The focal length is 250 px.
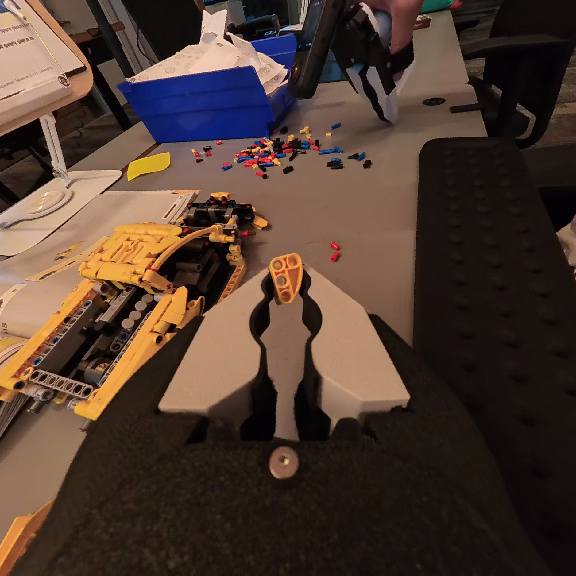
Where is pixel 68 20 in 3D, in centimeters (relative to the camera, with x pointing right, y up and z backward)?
(-269.2, 328.2, -308.5)

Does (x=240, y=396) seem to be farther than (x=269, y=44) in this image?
No

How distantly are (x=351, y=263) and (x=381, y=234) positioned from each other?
0.050 m

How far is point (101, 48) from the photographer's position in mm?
1518

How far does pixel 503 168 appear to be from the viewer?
0.825 ft

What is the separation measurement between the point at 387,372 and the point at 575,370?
0.467ft

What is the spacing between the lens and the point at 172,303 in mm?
178

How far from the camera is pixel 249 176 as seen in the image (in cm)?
37.4

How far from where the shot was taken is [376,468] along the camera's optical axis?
0.048 meters

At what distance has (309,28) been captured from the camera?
282mm

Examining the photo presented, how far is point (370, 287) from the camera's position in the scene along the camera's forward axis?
214 millimetres

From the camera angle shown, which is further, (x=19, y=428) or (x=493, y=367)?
(x=19, y=428)

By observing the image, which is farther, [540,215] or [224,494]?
[540,215]

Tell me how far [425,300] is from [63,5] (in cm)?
523.8

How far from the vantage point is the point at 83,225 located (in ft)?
1.196

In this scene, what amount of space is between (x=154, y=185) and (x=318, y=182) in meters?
0.275

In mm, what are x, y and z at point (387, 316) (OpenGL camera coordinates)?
(78, -22, -195)
